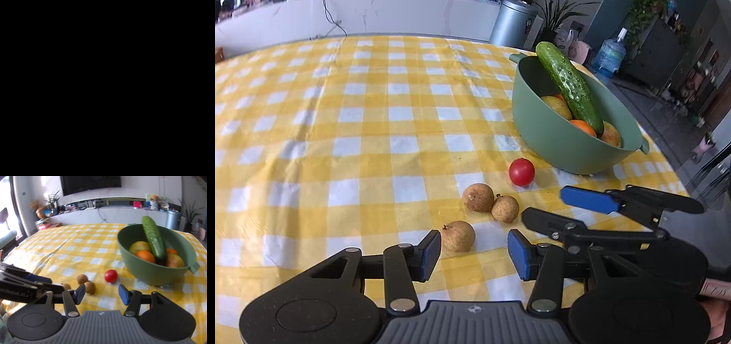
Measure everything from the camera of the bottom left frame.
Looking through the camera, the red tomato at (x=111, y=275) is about 203 mm away.
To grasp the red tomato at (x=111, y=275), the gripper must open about 28 mm.
